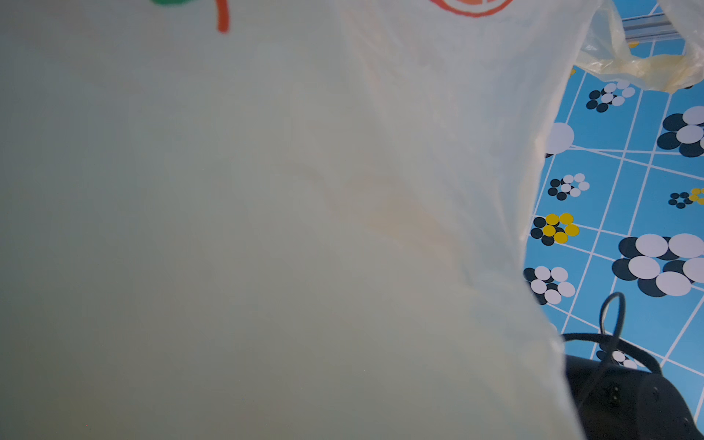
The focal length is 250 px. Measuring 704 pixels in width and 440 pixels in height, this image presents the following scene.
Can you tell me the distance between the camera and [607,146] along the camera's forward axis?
0.583m

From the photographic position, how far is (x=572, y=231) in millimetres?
621

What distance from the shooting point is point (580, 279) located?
1.997ft

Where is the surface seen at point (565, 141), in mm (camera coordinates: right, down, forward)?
(507, -149, 633)

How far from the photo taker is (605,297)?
0.580m

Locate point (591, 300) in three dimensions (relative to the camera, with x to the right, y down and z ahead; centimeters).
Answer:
(53.9, 22.0, 59.6)

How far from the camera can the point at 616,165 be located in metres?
0.573

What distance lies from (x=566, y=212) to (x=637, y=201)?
126mm

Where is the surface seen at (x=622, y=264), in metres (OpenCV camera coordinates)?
(0.581, 0.131, 0.563)

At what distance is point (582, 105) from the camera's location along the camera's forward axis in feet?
2.013

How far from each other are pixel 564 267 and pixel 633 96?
39.9cm

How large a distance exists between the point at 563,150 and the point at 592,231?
19.9 cm

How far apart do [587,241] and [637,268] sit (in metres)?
0.097

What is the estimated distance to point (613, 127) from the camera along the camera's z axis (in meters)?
0.577

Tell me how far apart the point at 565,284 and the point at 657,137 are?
1.188 ft

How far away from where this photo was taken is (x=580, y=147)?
61.4 cm

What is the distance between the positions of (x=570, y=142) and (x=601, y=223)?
7.76 inches

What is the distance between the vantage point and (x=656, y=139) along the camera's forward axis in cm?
53.3
